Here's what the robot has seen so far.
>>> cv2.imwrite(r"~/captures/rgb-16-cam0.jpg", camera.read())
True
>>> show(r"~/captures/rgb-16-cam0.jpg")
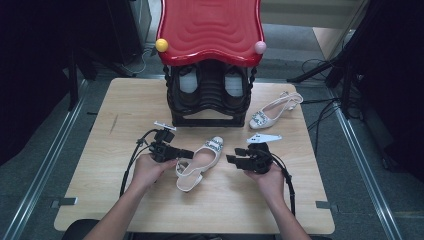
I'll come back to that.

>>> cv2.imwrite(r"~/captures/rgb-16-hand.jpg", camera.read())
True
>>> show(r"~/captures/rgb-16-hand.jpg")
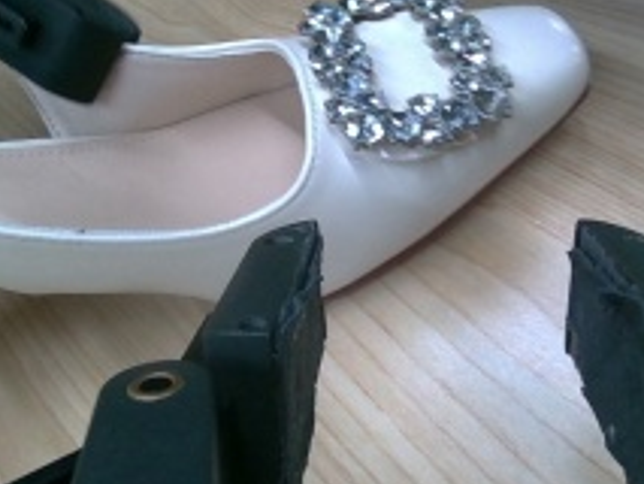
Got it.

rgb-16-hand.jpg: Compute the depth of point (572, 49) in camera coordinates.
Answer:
The range from the camera to point (572, 49) is 16.5 cm.
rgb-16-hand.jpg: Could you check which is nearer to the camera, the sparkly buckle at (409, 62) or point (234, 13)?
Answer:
From the camera's viewpoint, the closer of the sparkly buckle at (409, 62) and point (234, 13) is the sparkly buckle at (409, 62).
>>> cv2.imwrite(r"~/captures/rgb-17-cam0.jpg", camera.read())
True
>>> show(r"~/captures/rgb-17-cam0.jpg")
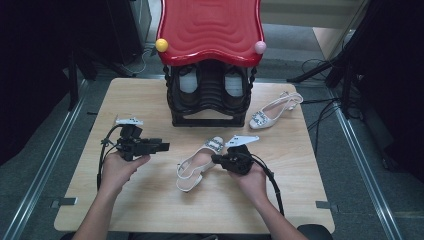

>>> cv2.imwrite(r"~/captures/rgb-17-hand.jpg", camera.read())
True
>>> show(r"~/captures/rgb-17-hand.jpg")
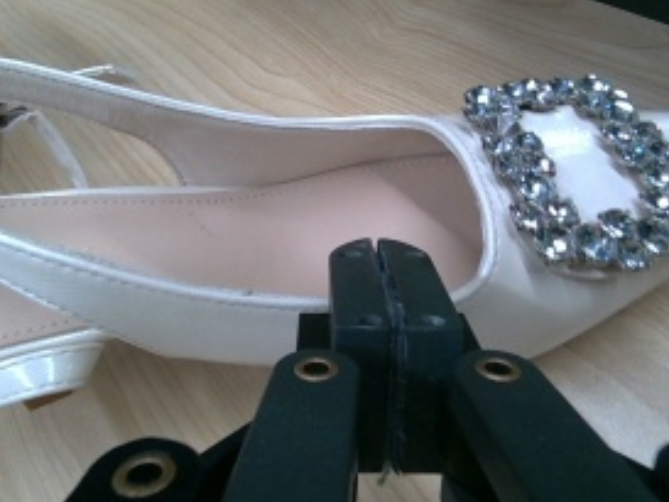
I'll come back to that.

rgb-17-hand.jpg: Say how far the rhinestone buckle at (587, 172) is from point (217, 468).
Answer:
The straight-line distance between the rhinestone buckle at (587, 172) and point (217, 468) is 9.8 cm.
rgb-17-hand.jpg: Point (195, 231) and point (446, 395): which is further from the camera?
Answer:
Comparing how far point (195, 231) and point (446, 395) are from the camera, the farther is point (195, 231).
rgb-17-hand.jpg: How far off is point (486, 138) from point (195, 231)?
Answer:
Straight-line distance, point (195, 231) to point (486, 138): 8.5 cm.
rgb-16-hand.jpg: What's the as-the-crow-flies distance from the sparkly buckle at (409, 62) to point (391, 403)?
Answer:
Measured in 3D, the distance from the sparkly buckle at (409, 62) to point (391, 403) is 8.0 cm.
